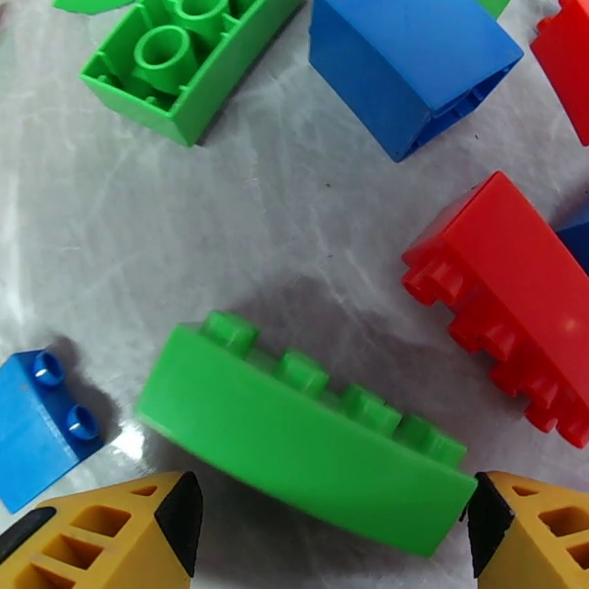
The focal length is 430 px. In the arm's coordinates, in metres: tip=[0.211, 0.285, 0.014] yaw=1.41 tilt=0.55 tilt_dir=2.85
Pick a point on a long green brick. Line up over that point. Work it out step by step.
Long green brick: pixel (306, 439)
Going straight down, the gripper lands at: (340, 497)
Gap right in the picture ~ -0.007 m
Gap up in the picture ~ 0.020 m
Picture right, in the arm's axes = (cos(yaw), sin(yaw)) = (cos(1.41), sin(1.41)) = (0.160, 0.987)
Picture up, in the arm's axes = (-sin(yaw), cos(yaw)) = (-0.987, 0.160)
Move = gap right * picture right + gap up * picture up = -0.007 * (0.160, 0.987) + 0.020 * (-0.987, 0.160) = (-0.021, -0.004) m
Goal = tip + move = (0.211, 0.285) + (-0.021, -0.004) = (0.190, 0.281) m
Length of the move = sqrt((-0.021)**2 + (-0.004)**2) = 0.021 m
Lined up to begin with (within 0.02 m)? 0.021 >= 0.02, so no
